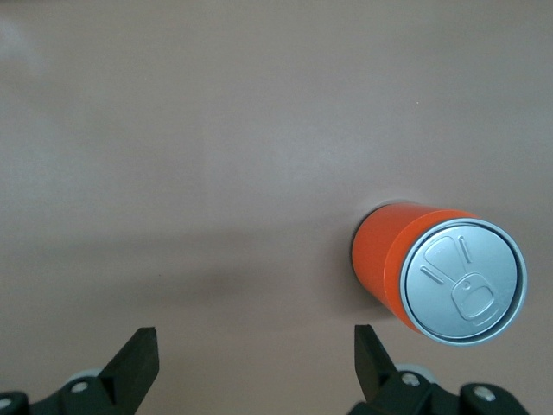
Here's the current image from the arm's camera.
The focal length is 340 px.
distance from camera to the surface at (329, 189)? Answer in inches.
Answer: Approx. 23.7 inches
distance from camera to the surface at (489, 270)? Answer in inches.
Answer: Approx. 16.3 inches
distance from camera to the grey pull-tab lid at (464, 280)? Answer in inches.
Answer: Approx. 16.3 inches
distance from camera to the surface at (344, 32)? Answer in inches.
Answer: Approx. 22.7 inches
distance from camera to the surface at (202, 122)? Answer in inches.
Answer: Approx. 22.9 inches
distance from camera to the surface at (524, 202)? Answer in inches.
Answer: Approx. 24.3 inches
